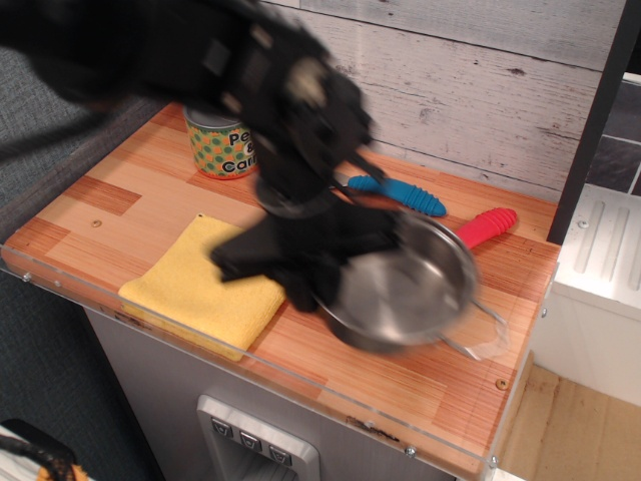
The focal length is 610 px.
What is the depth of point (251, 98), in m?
0.199
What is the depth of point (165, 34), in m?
0.150
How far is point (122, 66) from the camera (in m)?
0.151
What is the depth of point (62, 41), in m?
0.141
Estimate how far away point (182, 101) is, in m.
0.187
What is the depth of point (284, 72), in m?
0.205
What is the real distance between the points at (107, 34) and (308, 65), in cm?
8.2
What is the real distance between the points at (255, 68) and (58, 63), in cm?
6.7
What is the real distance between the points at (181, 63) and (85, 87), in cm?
3.3
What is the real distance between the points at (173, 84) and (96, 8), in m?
0.037
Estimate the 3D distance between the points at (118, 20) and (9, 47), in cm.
2.5
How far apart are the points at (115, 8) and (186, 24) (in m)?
0.030
